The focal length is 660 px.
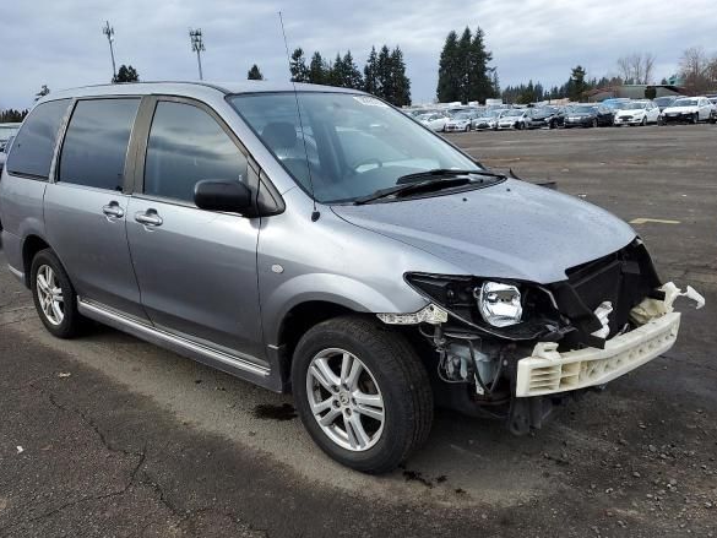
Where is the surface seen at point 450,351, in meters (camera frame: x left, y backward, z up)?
(-0.40, -2.89, -0.36)

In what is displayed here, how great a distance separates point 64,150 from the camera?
4.82 metres

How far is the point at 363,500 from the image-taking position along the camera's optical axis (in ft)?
9.90

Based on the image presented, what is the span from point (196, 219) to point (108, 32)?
1357 inches

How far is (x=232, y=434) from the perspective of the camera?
3660 millimetres

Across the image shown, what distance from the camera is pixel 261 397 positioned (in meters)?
4.13

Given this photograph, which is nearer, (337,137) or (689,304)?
(337,137)

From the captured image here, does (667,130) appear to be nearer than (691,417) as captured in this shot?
No

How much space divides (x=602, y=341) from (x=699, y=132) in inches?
1180

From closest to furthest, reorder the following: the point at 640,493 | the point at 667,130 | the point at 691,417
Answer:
1. the point at 640,493
2. the point at 691,417
3. the point at 667,130

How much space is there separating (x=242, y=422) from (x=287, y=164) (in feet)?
4.95

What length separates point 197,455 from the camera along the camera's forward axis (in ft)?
11.3

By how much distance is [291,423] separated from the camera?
3776mm

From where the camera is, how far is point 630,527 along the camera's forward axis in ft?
9.04

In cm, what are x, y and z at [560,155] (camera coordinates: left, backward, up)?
(-648, -2117, 365)

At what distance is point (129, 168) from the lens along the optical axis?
4.14 metres

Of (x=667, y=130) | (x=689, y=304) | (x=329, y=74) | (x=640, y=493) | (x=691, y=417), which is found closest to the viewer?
(x=640, y=493)

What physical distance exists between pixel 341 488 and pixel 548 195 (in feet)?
6.74

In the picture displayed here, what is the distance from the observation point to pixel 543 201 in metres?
3.71

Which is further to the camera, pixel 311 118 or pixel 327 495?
pixel 311 118

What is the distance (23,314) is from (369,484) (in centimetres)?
435

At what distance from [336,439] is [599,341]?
53.0 inches

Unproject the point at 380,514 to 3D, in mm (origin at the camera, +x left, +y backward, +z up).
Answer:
(-98, -2914, -1088)
